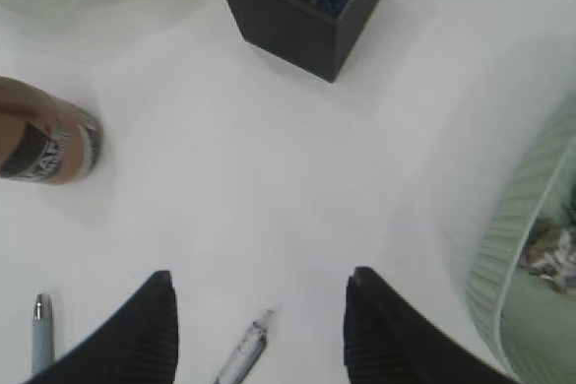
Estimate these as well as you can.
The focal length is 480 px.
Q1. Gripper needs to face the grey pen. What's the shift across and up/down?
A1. 15 mm to the left, 169 mm down

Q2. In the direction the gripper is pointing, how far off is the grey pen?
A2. 136 mm

